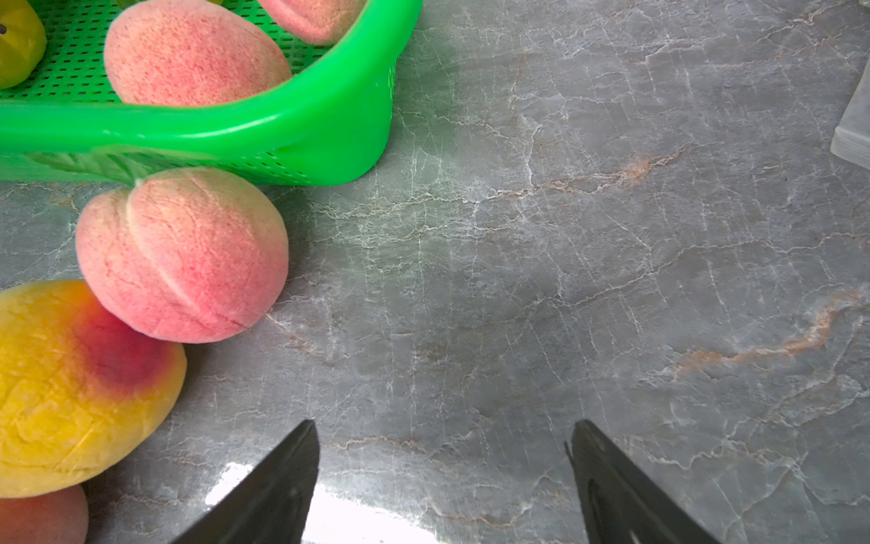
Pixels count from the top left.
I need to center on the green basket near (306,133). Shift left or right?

For alignment with the green basket, the direction of travel is left.

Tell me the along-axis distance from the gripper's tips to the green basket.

The axial distance from the jaws to the green basket is 4.4 centimeters.

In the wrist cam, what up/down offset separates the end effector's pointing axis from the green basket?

In the end effector frame, the vertical misalignment between the approach axis and the green basket is 7.9 centimeters up.

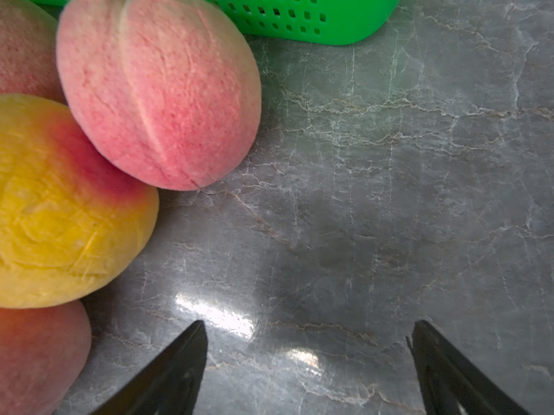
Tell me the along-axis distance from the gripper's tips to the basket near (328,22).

The axial distance from the jaws to the basket near (328,22) is 7.6 centimeters.

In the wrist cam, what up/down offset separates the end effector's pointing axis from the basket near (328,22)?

In the end effector frame, the vertical misalignment between the approach axis and the basket near (328,22) is 11.1 centimeters up.

